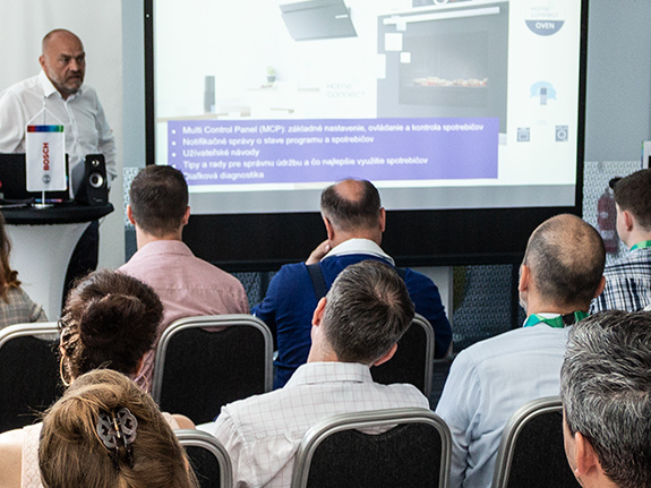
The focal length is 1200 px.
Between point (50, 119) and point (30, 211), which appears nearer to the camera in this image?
point (30, 211)

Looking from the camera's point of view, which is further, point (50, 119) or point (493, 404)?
point (50, 119)

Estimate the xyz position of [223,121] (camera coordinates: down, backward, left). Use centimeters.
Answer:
(-72, -706, 60)

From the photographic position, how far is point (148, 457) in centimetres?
156

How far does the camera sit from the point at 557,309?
307cm

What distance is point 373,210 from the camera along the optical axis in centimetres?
422

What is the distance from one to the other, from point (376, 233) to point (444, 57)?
328 centimetres

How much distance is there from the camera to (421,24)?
7329 mm

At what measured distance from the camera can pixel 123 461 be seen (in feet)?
5.06

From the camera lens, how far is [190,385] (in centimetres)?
336

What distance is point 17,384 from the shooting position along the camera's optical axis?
3.18m

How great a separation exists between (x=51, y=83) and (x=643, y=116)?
4.77 m

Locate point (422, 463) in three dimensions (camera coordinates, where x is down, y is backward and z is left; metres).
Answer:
(0.43, -2.36, -0.19)

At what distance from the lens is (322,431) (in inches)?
86.6

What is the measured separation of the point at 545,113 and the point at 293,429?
5.54 meters

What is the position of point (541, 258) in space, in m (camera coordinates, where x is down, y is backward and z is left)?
(0.04, -3.05, -0.55)

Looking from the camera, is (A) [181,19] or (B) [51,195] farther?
(A) [181,19]

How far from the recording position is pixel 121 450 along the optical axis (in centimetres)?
154

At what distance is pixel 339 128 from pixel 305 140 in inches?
8.9

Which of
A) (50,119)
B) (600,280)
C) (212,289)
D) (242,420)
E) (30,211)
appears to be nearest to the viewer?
(242,420)

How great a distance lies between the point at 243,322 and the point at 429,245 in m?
4.19

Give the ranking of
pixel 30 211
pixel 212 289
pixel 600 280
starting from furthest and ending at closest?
pixel 30 211 → pixel 212 289 → pixel 600 280

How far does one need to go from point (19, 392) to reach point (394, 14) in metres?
4.64
